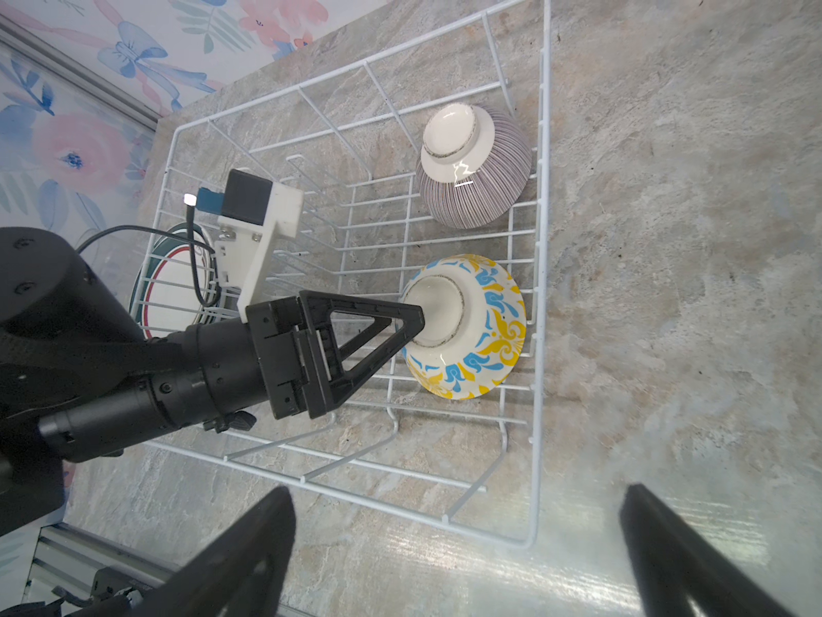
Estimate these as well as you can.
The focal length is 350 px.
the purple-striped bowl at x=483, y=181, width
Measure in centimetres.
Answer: 9.6 cm
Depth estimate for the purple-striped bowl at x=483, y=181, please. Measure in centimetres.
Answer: 28.3 cm
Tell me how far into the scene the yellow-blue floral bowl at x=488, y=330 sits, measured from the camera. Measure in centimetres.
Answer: 24.4 cm
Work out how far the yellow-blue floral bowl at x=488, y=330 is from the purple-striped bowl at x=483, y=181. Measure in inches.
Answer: 4.7 in
